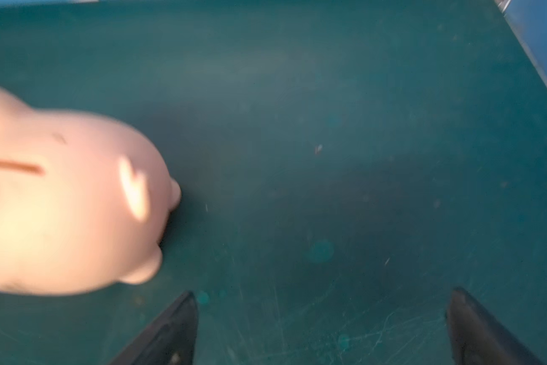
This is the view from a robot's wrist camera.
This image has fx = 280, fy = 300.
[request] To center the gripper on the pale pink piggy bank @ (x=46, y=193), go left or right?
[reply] left
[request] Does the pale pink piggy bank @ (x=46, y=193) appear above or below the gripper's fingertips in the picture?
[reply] above
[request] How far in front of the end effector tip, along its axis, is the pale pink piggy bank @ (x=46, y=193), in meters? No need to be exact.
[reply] around 0.05 m
